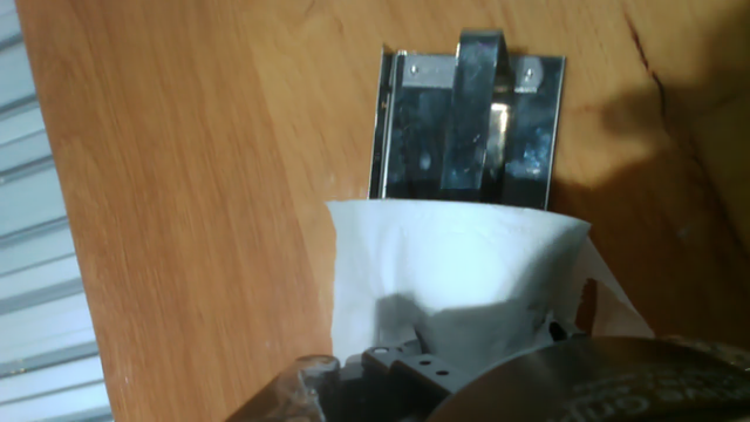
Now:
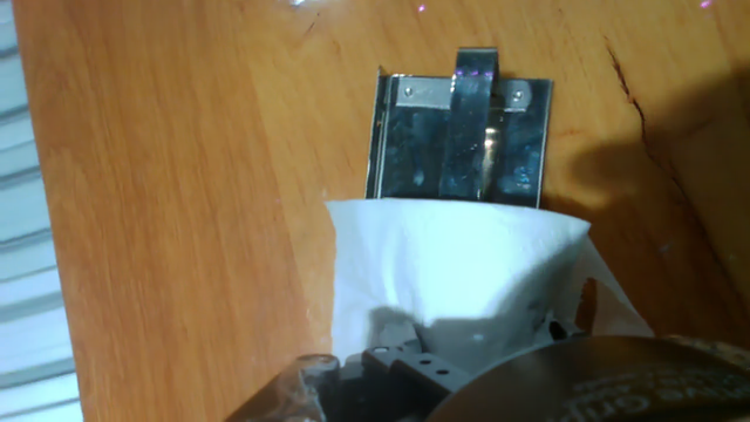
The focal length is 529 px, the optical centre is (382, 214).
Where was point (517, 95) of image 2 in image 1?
[528, 74]
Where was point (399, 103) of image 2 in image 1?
[404, 83]
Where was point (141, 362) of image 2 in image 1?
[160, 346]
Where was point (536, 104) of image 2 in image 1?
[547, 84]
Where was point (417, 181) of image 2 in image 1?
[424, 165]
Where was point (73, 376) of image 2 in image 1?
[97, 359]
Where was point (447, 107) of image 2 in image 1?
[452, 90]
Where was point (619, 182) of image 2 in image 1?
[636, 161]
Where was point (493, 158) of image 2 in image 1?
[504, 139]
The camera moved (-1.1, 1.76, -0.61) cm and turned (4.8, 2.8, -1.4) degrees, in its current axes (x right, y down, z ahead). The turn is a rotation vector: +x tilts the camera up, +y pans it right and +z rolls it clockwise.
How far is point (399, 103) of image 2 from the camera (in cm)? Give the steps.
Same point in image 1: (404, 83)
Lens distortion: small
Corrected for the turn = (404, 83) rotated by (-4.8, -2.8, 1.4) degrees = (381, 130)
Shift in y = 130 - 103 = 27 px
Pixels from centre = 130 - 214 = -84 px
Depth = (focal length * move down - pixels from centre * move ahead) / shift = (529 * 1.76 - (-84) * (-0.61)) / 27 = (931.04 - 51.24) / 27 = 879.8 / 27 = 32.6 cm
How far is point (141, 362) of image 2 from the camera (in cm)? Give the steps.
Same point in image 1: (160, 346)
Lens distortion: small
Corrected for the turn = (160, 346) rotated by (-4.8, -2.8, 1.4) degrees = (119, 392)
Shift in y = 392 - 362 = 30 px
Pixels from centre = 392 - 214 = 178 px
Depth = (focal length * move down - pixels from centre * move ahead) / shift = (529 * 1.76 - 178 * (-0.61)) / 30 = (931.04 - (-108.58)) / 30 = 1039.62 / 30 = 34.7 cm
